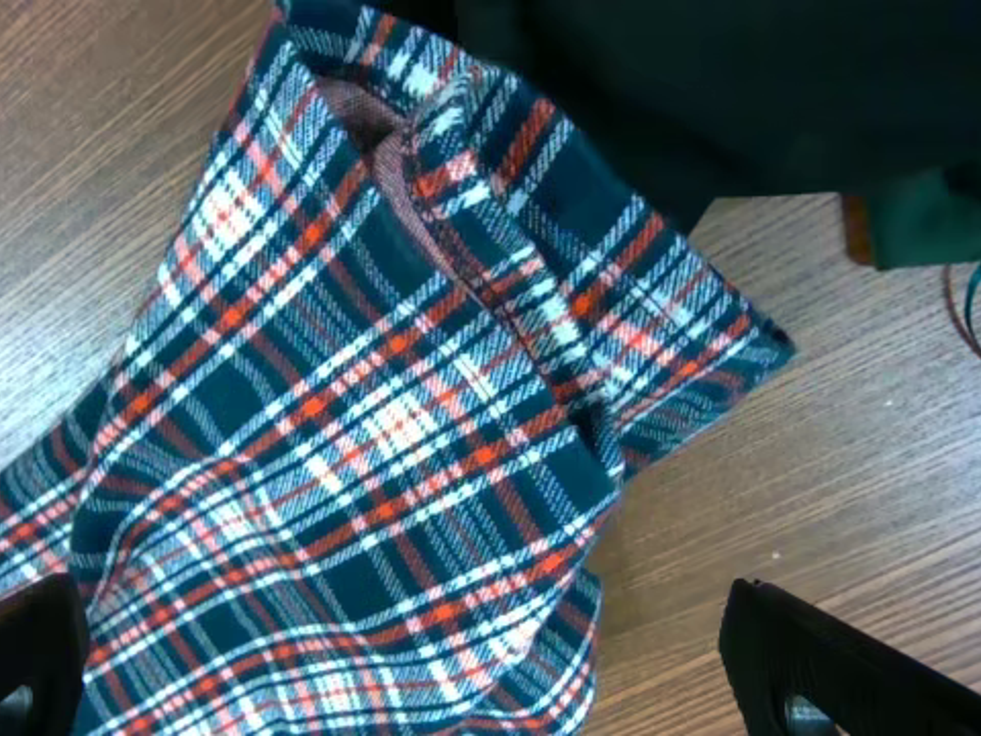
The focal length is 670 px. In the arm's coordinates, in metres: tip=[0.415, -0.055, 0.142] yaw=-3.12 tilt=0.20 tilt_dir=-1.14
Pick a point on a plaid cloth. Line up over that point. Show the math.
Plaid cloth: pixel (440, 336)
Spot straight below the gripper: (446, 420)
Gap right in the image ~ -0.001 m
Gap up in the image ~ 0.024 m
Image right, in the arm's axes = (cos(yaw), sin(yaw)) = (cos(-3.12), sin(-3.12)) = (-1.000, -0.022)
Image up, in the arm's axes = (-sin(yaw), cos(yaw)) = (0.022, -1.000)
Move = gap right * image right + gap up * image up = -0.001 * (-1.000, -0.022) + 0.024 * (0.022, -1.000) = (0.002, -0.024) m
New position = tip + move = (0.415, -0.055) + (0.002, -0.024) = (0.417, -0.079) m
Length of the move = sqrt(0.002**2 + (-0.024)**2) = 0.024 m
Already lined up (within 0.02 m)? 0.024 >= 0.02, so no
